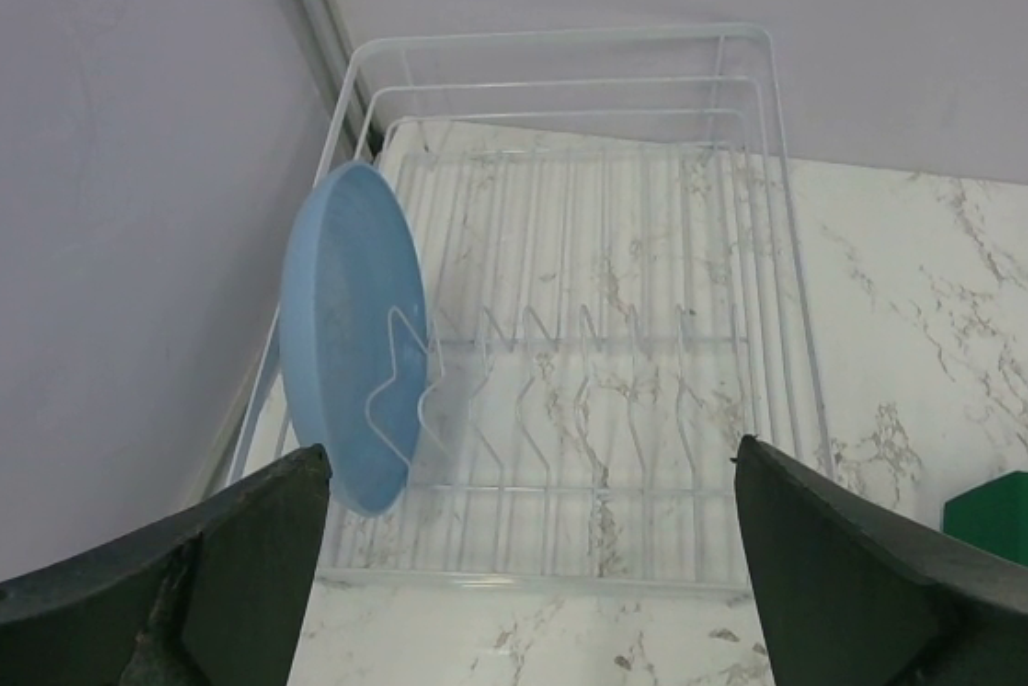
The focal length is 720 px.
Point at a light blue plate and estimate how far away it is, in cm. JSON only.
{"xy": [350, 267], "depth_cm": 39.8}
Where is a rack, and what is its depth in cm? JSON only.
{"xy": [598, 212], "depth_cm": 59.0}
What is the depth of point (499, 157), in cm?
63.1
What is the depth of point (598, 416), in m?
0.499
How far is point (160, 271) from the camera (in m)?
0.480
